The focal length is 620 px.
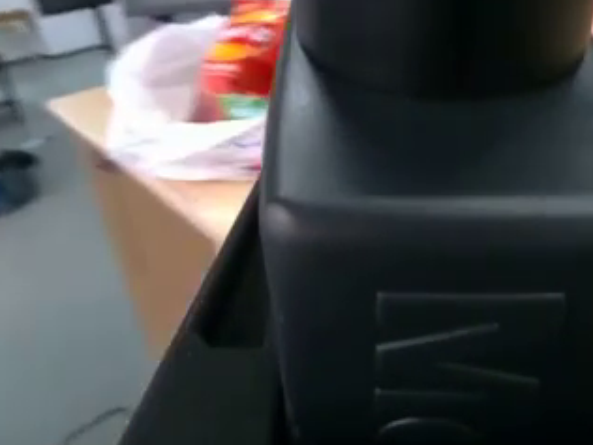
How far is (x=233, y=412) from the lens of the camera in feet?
0.246

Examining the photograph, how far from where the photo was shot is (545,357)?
61 mm

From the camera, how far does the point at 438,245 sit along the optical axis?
2.09 inches

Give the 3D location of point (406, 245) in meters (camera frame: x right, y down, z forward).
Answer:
(0.010, 0.002, 0.053)

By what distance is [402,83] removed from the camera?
62 mm

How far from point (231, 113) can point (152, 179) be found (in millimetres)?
93

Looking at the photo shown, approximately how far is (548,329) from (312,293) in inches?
0.92

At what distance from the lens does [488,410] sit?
6.7cm

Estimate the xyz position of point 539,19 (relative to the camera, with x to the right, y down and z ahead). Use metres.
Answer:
(0.024, -0.020, 0.057)

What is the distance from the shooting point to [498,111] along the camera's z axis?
0.198 feet

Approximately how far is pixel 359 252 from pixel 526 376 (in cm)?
2.5

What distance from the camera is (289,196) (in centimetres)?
5.5

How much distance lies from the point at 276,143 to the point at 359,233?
14mm

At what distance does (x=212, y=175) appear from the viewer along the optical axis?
56.1 centimetres

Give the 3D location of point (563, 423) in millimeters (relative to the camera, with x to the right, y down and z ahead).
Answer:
(30, 23, 67)

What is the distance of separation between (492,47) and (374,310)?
0.028m

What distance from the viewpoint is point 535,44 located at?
59mm
